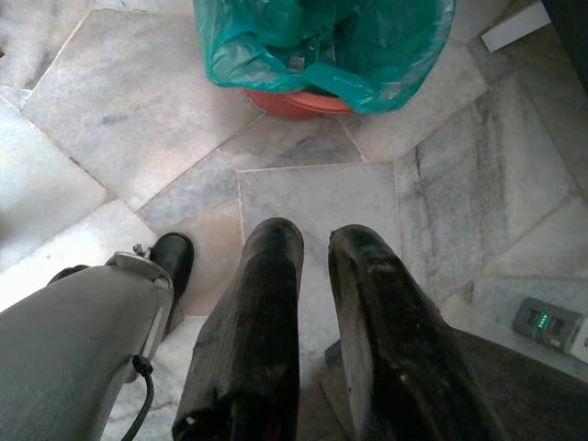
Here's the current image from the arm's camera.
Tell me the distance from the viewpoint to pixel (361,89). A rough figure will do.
It's roughly 37 centimetres from the lens.
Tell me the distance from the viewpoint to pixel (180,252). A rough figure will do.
It's roughly 61 centimetres from the lens.
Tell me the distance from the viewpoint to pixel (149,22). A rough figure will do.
It's roughly 59 centimetres from the lens.
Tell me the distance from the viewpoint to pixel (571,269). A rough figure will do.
It's roughly 76 centimetres from the lens.
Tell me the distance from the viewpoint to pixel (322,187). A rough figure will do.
It's roughly 65 centimetres from the lens.
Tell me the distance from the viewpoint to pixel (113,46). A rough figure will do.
It's roughly 59 centimetres from the lens.
